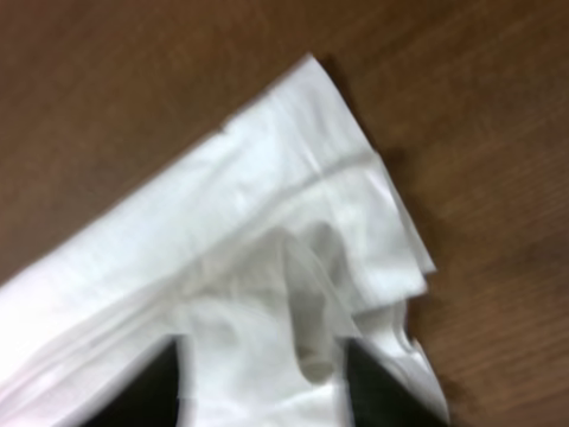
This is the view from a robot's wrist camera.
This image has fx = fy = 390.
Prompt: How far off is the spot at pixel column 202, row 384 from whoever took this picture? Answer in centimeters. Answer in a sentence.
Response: From the viewpoint of this photo, the spot at pixel column 202, row 384 is 19.4cm away.

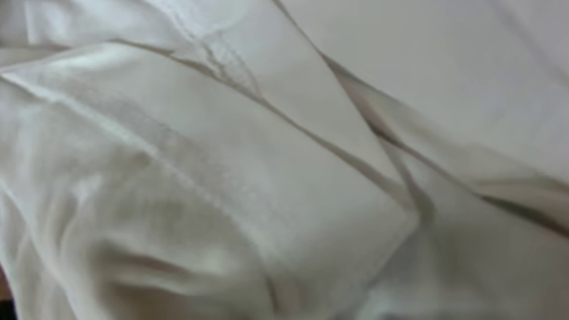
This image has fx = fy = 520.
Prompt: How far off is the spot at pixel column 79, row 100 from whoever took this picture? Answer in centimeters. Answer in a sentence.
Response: From the viewpoint of this photo, the spot at pixel column 79, row 100 is 12.4cm away.

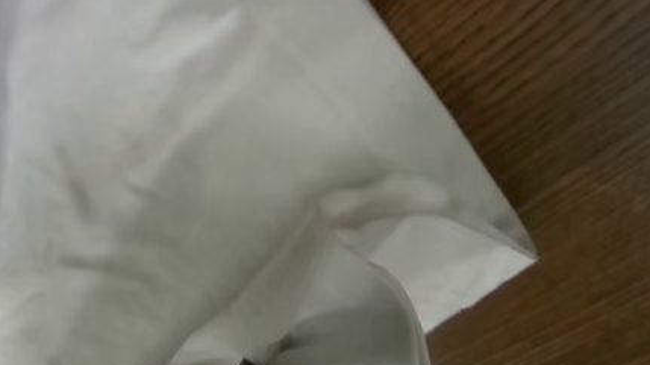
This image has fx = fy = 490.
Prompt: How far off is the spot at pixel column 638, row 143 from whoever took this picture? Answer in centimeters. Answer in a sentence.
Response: From the viewpoint of this photo, the spot at pixel column 638, row 143 is 15.1cm away.

